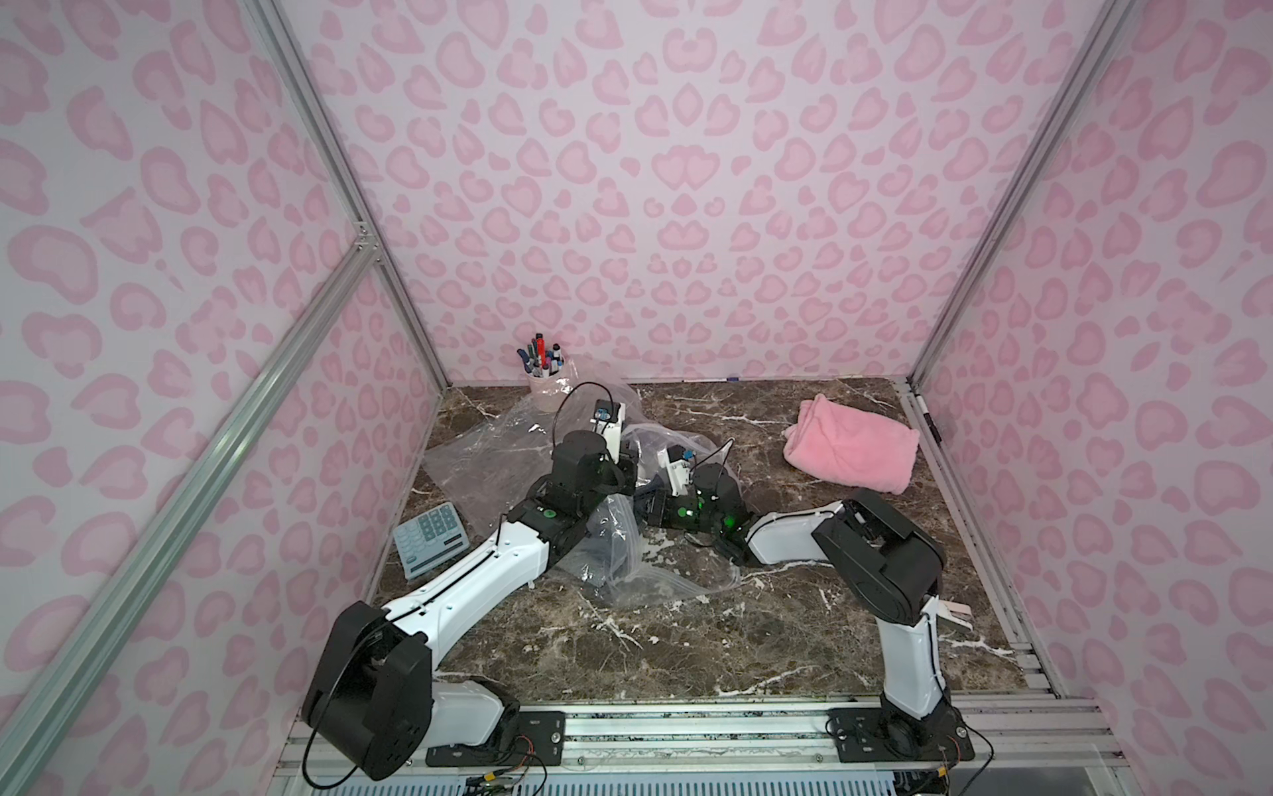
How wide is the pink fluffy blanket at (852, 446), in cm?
25.4
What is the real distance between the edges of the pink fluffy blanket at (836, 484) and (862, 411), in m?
0.190
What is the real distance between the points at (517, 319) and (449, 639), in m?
0.808
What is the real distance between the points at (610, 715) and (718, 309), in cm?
82.4
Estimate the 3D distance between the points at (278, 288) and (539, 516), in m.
0.551
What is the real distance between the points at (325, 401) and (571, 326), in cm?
51.2
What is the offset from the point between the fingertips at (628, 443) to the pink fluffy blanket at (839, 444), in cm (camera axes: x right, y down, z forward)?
44.0, 1.0, 22.1
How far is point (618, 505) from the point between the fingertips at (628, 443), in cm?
10.6
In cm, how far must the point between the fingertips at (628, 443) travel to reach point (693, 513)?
16.0
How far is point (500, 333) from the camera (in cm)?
116.2
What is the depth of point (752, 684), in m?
0.799
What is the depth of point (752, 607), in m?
0.881
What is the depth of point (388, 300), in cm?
103.9
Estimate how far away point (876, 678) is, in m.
0.806
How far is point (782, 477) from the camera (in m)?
1.061
